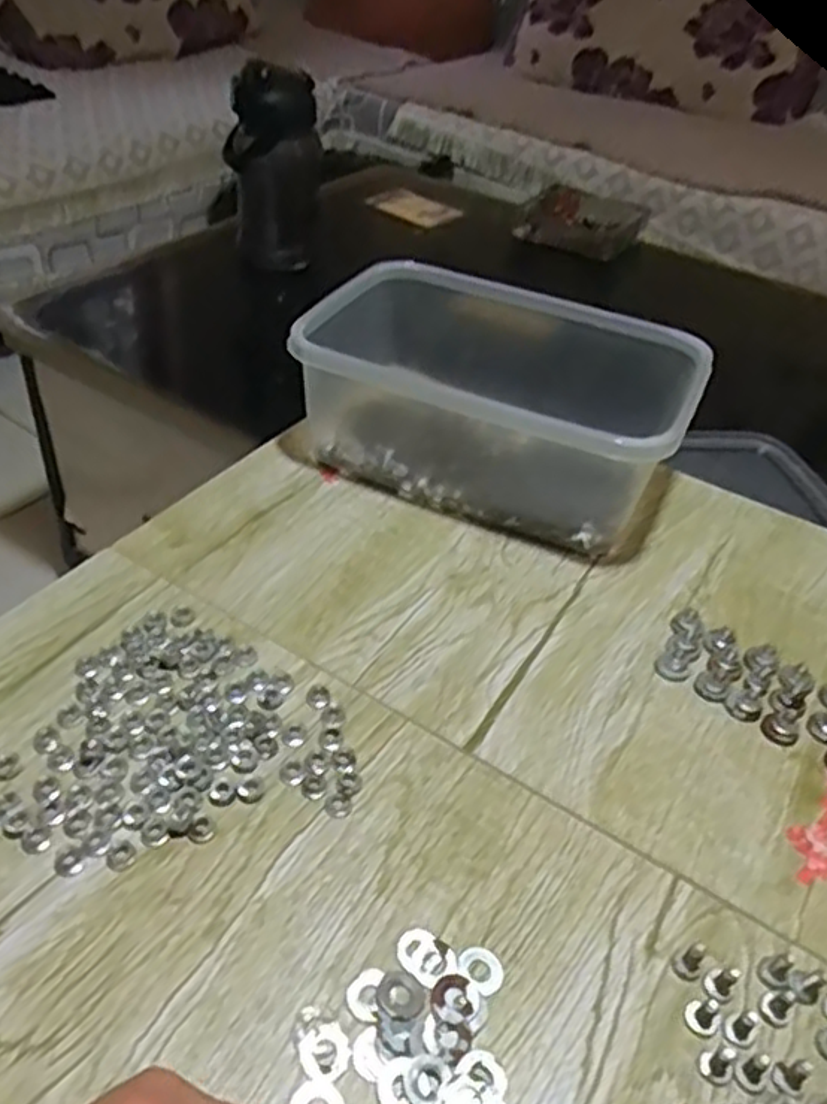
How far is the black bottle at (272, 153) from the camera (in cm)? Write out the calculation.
Opposite edges: (271, 62), (271, 271)
Real span ≈ 24.3 cm
Span in pixels = 271 − 62 = 209 px
Focal length ≈ 860 px
Distance from the camera = focal length × real span / span in pixels = 860 × 24.3 / 209 = 100.0 cm
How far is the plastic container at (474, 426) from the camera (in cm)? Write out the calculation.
Opposite edges: (289, 331), (675, 453)
Real span ≈ 27.3 cm
Span in pixels = √((675 − 289)² + (453 − 331)²) = 405 px
Distance from the camera = focal length × real span / span in pixels = 860 × 27.3 / 405 = 58.0 cm
